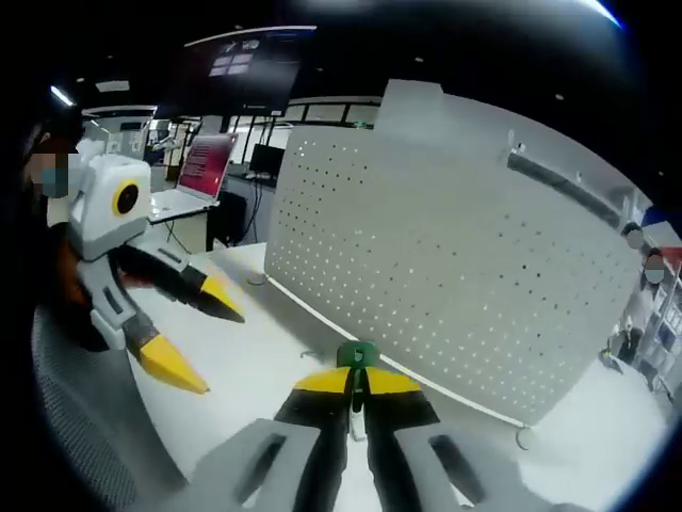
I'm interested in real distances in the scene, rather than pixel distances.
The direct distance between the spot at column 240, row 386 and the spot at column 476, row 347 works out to 0.356 meters.
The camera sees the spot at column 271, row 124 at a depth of 4.260 meters.
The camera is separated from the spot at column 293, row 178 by 0.437 meters.
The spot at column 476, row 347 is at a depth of 0.294 meters.
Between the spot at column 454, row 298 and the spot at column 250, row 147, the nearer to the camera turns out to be the spot at column 454, row 298.
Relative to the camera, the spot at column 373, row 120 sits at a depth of 3.164 meters.
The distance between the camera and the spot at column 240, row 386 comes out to 0.252 meters.
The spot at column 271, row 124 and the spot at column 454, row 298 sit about 5.508 meters from each other.
